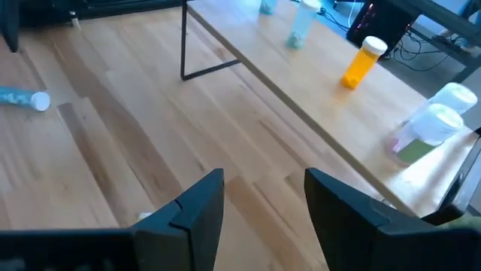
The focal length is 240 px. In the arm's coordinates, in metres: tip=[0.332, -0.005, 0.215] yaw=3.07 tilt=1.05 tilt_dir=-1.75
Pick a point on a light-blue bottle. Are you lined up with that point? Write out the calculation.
Light-blue bottle: pixel (34, 100)
Spot straight below the gripper: below the picture
Error right in the picture ≈ -0.284 m
Error up in the picture ≈ 0.201 m
Picture right, in the arm's axes = (cos(yaw), sin(yaw)) = (cos(3.07), sin(3.07)) = (-0.997, 0.072)
Picture up, in the arm's axes = (-sin(yaw), cos(yaw)) = (-0.072, -0.997)
Move = error right × picture right + error up × picture up = -0.284 × (-0.997, 0.072) + 0.201 × (-0.072, -0.997) = (0.269, -0.221) m
New position = tip + move = (0.332, -0.005) + (0.269, -0.221) = (0.601, -0.226) m
Distance to move = √(0.269² + (-0.221)²) = 0.348 m
Lined up (within 0.02 m)? 0.348 ≥ 0.02, so no
